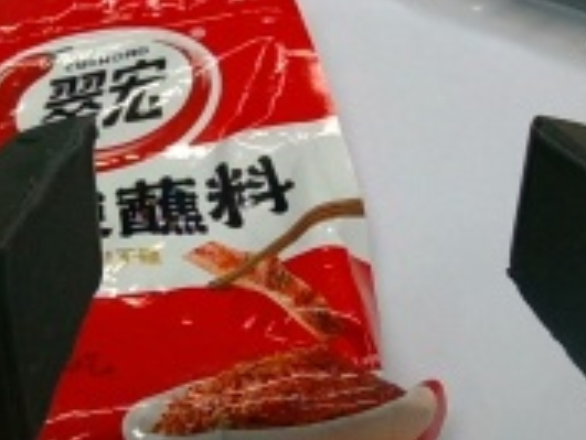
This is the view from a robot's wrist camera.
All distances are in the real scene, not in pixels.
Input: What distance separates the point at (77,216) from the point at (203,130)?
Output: Estimated: 0.142m.
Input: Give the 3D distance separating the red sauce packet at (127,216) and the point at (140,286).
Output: They're about 0.029m apart.
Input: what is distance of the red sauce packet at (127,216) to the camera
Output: Approximately 0.215m.
